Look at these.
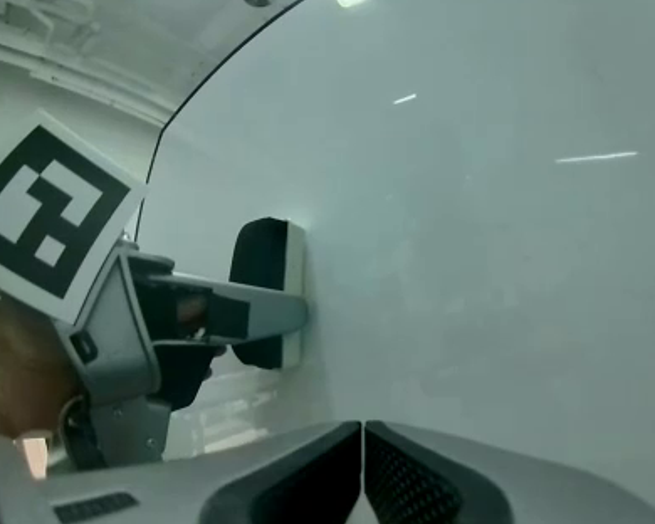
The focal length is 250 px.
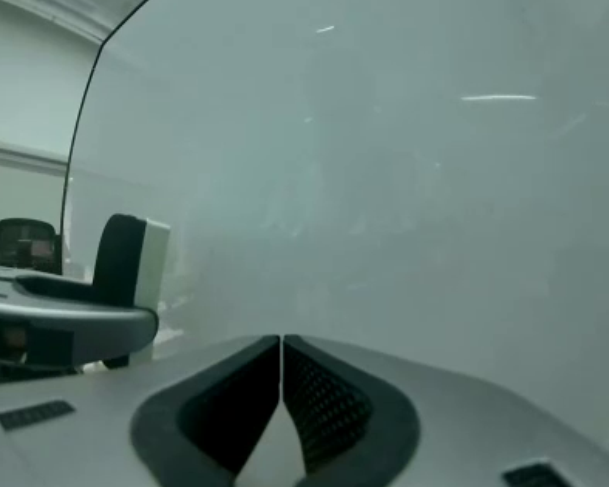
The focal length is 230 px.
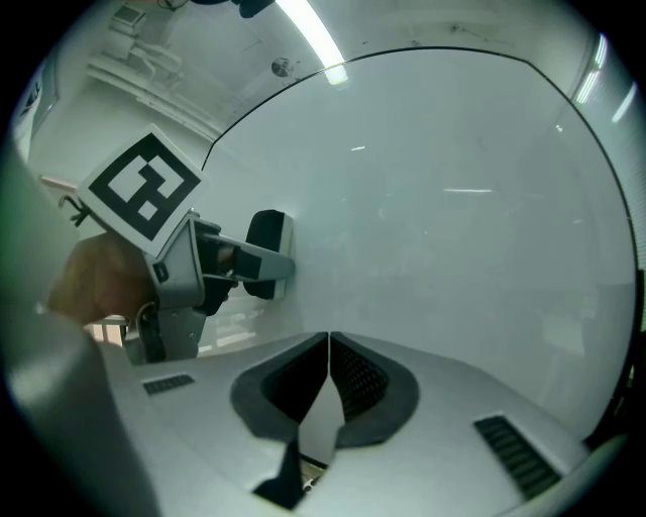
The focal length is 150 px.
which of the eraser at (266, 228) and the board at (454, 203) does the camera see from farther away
the eraser
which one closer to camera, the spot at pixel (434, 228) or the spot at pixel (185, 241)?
the spot at pixel (185, 241)
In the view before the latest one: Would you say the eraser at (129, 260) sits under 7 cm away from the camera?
no
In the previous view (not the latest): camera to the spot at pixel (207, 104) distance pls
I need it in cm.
19.3 cm
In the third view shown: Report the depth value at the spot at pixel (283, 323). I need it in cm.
17.8 cm
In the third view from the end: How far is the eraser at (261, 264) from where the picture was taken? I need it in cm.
19.0 cm
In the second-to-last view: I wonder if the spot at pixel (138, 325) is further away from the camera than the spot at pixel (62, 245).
no
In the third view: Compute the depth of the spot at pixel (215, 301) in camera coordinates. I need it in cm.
11.6 cm
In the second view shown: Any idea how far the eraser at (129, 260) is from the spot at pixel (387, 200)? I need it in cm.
16.7 cm
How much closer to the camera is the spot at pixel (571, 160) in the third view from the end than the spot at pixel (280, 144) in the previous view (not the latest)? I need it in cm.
6.5 cm
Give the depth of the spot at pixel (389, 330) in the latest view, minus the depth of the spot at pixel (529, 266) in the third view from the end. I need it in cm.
2.2 cm
